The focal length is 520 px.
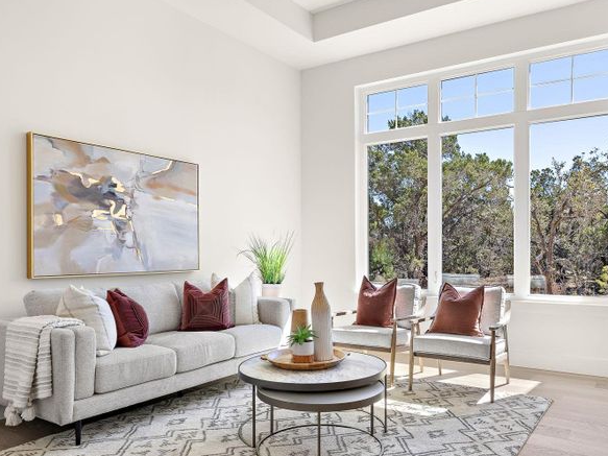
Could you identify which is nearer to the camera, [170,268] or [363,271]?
[170,268]

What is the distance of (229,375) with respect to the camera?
4.26m

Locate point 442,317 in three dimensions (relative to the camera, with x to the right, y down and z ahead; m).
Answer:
(1.23, 0.79, 4.51)

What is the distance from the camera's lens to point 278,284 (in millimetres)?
5593

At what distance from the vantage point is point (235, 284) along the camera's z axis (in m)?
5.66

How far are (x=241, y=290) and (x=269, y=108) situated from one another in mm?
2459

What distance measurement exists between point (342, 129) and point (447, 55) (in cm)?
148

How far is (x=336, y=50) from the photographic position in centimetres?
610

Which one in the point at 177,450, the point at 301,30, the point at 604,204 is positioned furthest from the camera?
the point at 301,30

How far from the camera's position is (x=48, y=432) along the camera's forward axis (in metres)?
3.41

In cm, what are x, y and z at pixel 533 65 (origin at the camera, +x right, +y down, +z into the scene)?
(232, -164, 521)

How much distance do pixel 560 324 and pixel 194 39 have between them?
14.9ft

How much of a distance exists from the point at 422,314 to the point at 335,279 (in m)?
1.28

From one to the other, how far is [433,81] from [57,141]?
12.7ft

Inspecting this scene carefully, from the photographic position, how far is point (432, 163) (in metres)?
5.80

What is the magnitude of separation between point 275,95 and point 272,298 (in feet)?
8.74

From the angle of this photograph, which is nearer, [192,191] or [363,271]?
[192,191]

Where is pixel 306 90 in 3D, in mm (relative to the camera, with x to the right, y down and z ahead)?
(35, -1749, 6727)

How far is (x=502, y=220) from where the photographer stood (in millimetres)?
5318

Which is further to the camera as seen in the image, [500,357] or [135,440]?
[500,357]

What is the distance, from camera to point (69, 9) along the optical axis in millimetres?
4278

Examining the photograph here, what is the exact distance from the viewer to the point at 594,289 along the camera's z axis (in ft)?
15.6

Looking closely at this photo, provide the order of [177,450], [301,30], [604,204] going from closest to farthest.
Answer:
[177,450]
[604,204]
[301,30]
